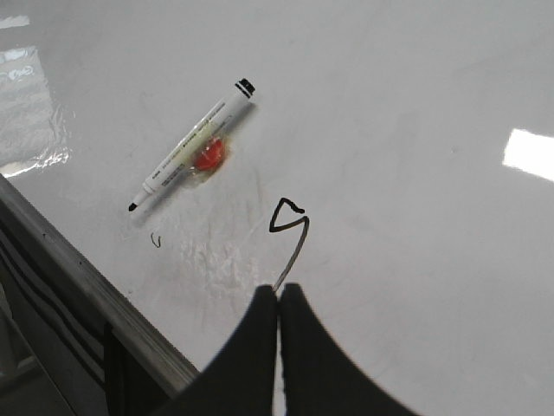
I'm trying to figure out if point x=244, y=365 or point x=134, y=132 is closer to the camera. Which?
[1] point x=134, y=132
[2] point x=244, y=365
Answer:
[2] point x=244, y=365
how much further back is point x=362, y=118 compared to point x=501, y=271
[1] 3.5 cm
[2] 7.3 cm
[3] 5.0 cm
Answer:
[2] 7.3 cm
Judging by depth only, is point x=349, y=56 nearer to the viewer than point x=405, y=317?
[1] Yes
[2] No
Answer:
[2] No
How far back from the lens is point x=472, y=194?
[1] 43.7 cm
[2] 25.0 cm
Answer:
[2] 25.0 cm
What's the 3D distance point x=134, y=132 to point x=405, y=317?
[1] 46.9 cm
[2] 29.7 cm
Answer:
[2] 29.7 cm
